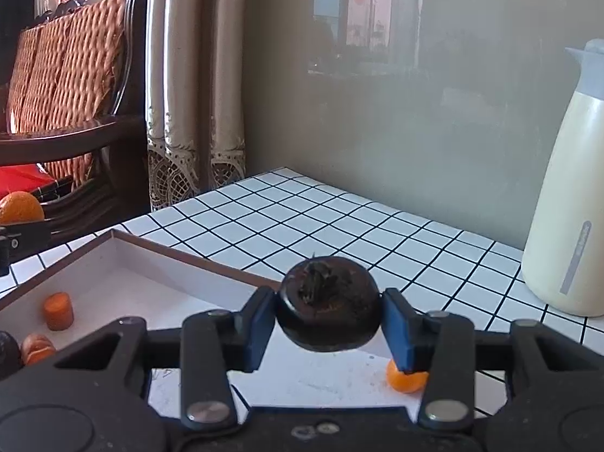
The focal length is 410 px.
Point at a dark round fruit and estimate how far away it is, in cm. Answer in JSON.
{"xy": [328, 308], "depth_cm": 12.5}
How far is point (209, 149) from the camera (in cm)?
72.1
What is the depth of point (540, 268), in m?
0.383
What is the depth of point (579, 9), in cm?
38.0
